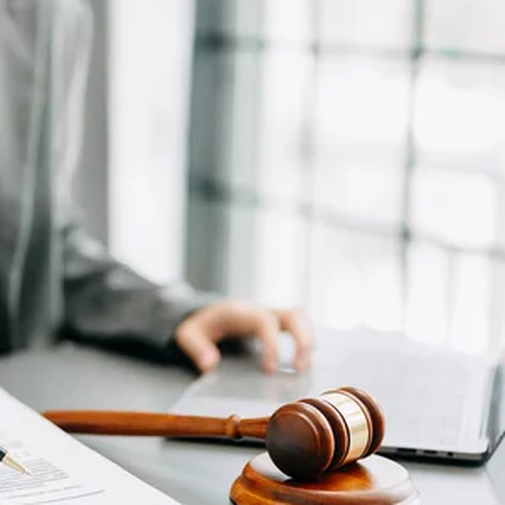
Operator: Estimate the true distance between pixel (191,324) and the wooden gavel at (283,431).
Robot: 0.37m
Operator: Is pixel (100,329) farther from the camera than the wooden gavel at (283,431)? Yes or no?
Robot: Yes
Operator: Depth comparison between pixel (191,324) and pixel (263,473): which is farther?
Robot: Pixel (191,324)
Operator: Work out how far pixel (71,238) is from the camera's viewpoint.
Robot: 1.66m
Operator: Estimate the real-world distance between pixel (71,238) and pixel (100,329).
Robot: 0.15m
